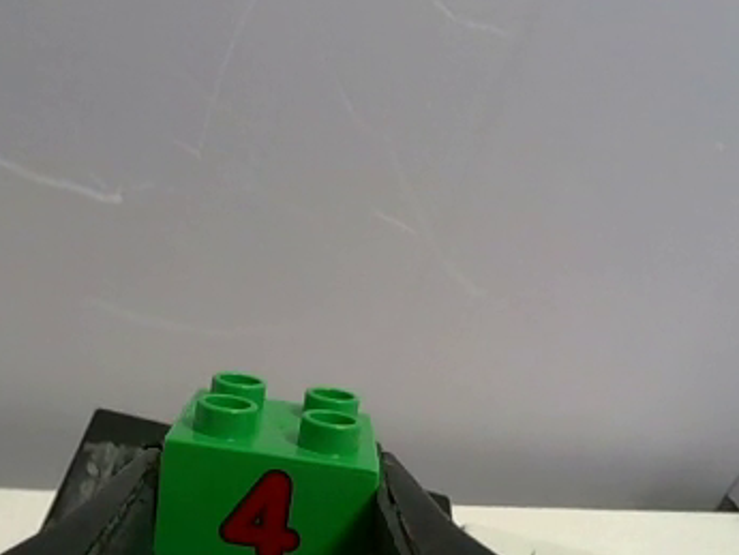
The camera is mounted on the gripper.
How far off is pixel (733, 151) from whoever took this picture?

The camera is 443 millimeters from pixel (733, 151).

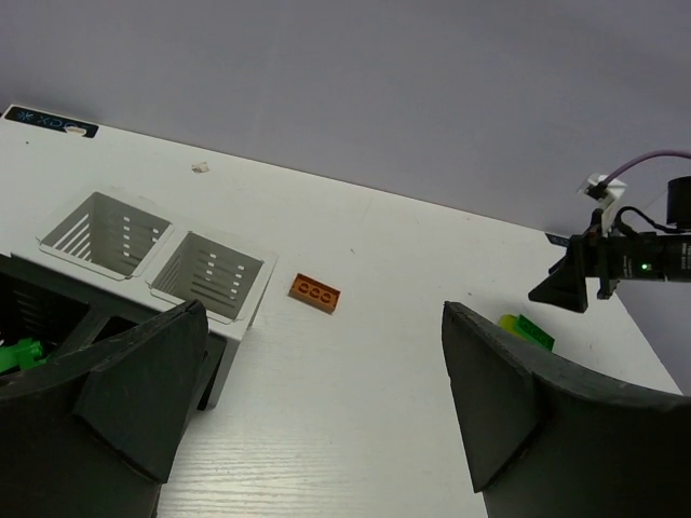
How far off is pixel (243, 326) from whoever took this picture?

The camera is 350 millimeters from pixel (243, 326).

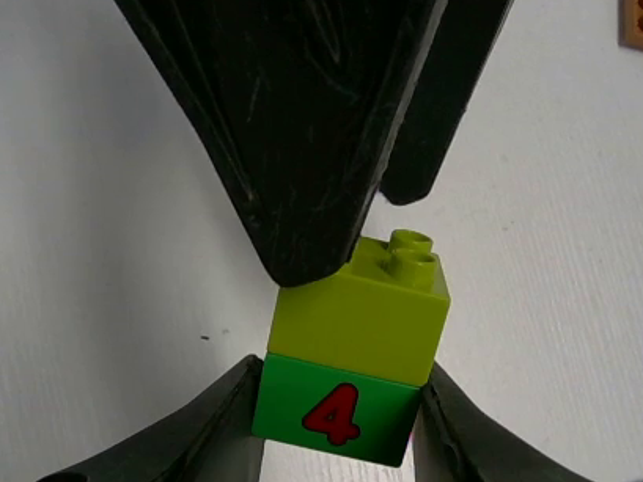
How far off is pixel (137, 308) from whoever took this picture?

The camera is 293 millimeters from pixel (137, 308).

